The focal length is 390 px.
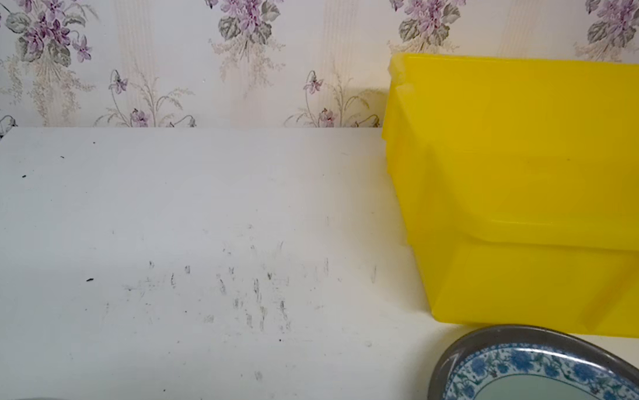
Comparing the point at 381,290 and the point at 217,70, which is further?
the point at 217,70

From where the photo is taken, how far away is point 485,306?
26.5 cm

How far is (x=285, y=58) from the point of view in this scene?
1.567 feet

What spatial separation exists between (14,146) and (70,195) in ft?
0.417

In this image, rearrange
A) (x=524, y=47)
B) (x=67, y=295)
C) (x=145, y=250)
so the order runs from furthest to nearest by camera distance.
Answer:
(x=524, y=47) → (x=145, y=250) → (x=67, y=295)

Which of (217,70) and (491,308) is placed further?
(217,70)

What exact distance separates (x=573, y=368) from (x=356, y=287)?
136 mm

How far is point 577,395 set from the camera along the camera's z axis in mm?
251

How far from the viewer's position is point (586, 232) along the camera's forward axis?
22.1 cm

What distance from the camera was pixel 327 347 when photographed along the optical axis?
10.12 inches

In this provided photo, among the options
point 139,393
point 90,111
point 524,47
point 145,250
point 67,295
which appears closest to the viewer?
point 139,393

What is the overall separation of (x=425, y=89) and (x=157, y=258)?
0.296m

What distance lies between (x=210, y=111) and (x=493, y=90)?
0.310m

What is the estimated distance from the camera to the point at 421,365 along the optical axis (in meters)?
0.258

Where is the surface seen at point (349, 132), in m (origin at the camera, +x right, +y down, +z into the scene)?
(0.032, -0.075, 0.487)

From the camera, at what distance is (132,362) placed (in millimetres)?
228

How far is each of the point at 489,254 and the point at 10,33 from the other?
1.706 feet

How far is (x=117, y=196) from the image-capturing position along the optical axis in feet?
1.138

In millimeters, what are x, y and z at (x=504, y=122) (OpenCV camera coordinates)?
(184, -73, 440)

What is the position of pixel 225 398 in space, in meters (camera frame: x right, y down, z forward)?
(-0.056, 0.110, 0.220)

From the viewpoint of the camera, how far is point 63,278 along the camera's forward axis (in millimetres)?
268

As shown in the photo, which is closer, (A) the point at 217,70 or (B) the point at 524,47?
(A) the point at 217,70

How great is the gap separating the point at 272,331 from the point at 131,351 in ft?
0.306
